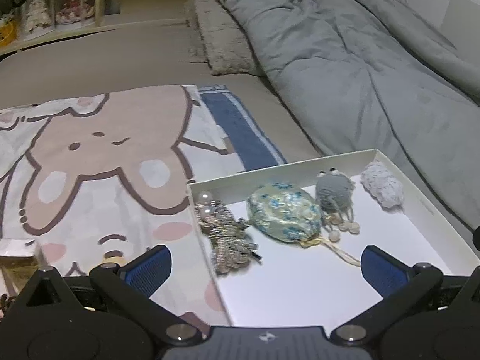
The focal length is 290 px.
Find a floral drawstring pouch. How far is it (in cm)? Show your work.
Location: (284, 209)
Edge pixels: (248, 213), (321, 213)
Apparent size = 321 - 248 = 73 px
Physical size: about 9.3 cm
Distance from the camera = focal length * physical size / apparent size = 290 * 9.3 / 73 = 36.9 cm
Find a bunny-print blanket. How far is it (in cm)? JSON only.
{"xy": [85, 162], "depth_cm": 39.8}
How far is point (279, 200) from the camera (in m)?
0.371
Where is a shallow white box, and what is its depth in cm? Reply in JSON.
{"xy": [424, 227], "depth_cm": 39.0}
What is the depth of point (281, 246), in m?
0.353
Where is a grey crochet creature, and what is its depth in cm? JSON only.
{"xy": [334, 190], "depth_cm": 38.1}
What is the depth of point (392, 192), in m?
0.405
